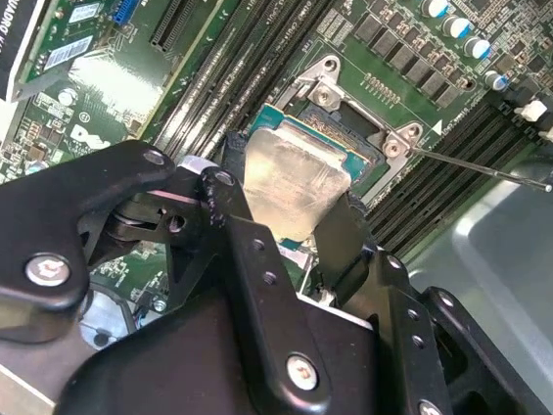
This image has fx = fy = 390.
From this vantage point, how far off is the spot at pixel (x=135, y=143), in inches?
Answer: 4.1 inches.
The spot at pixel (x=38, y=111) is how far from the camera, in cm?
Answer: 18.2 centimetres.
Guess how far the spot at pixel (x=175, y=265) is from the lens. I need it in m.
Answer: 0.105 metres.
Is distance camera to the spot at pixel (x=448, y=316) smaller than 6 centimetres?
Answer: Nope.
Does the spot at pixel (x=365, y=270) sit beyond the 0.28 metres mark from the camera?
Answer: Nope.
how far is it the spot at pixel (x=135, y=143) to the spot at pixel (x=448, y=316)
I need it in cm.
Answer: 9.8 centimetres.
